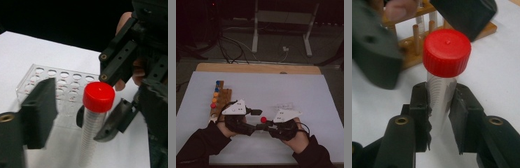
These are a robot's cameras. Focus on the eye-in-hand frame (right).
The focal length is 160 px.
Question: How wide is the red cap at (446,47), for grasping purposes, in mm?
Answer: 16 millimeters

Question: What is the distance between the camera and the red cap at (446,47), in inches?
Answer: 2.1 inches

